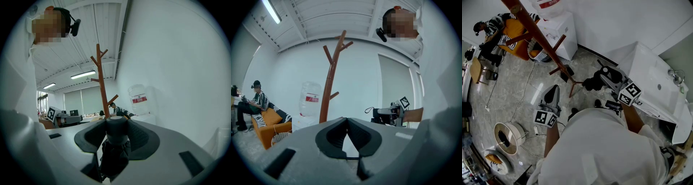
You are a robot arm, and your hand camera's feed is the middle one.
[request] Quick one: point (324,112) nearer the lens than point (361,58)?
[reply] Yes
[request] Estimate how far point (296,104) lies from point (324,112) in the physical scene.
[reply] About 1.098 m
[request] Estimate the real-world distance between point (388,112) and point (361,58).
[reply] About 1.181 m
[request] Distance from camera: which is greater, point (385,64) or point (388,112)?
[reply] Point (385,64)
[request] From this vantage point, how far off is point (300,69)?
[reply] About 1.008 m
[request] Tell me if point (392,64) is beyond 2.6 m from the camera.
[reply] No
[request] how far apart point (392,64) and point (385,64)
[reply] About 0.273 m
